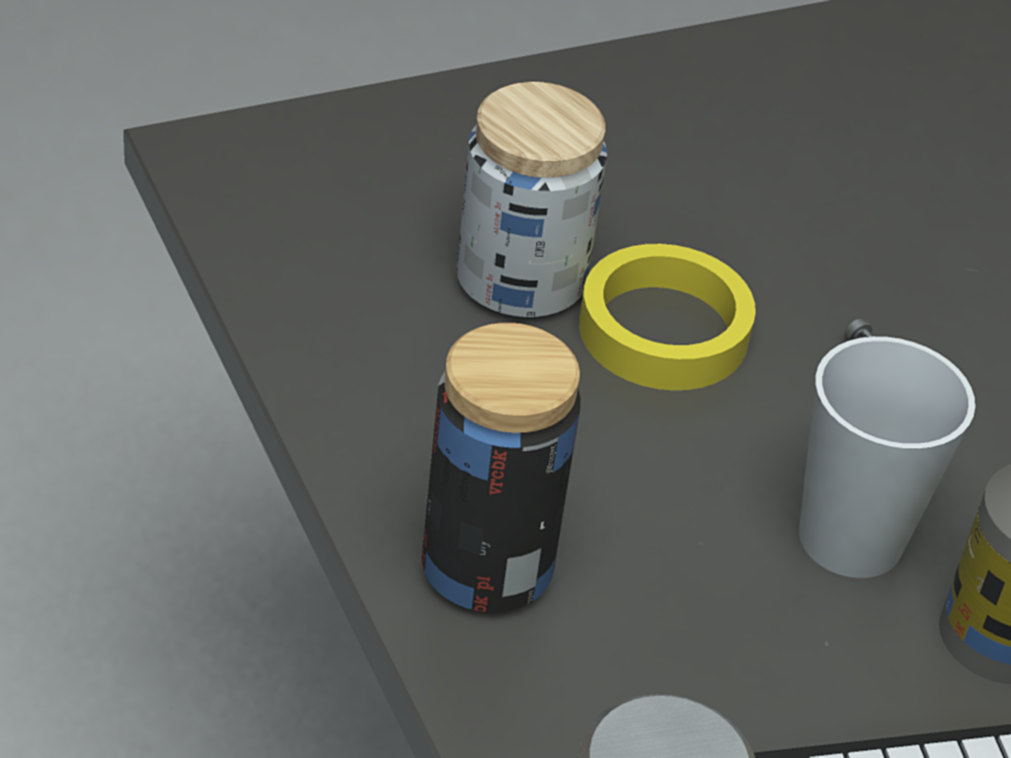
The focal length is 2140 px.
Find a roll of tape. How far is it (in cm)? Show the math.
Pixel: (661, 357)
Edge pixels: (582, 300), (750, 333)
Span in pixels = √((750 − 582)² + (333 − 300)²) = 171 px
True span ≈ 9.5 cm
Depth = focal length × true span / span in pixels = 2140 × 9.5 / 171 = 118.9 cm
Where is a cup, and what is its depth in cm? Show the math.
Pixel: (867, 473)
Edge pixels: (810, 556), (920, 344)
Span in pixels = √((920 − 810)² + (556 − 344)²) = 239 px
True span ≈ 12.4 cm
Depth = focal length × true span / span in pixels = 2140 × 12.4 / 239 = 111.0 cm
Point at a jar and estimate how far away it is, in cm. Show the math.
Pixel: (500, 466)
Edge pixels: (431, 460), (569, 474)
Span in pixels = √((569 − 431)² + (474 − 460)²) = 139 px
True span ≈ 6.5 cm
Depth = focal length × true span / span in pixels = 2140 × 6.5 / 139 = 100.1 cm
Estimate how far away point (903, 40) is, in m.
1.467
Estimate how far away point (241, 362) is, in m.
1.180
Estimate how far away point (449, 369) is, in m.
0.984
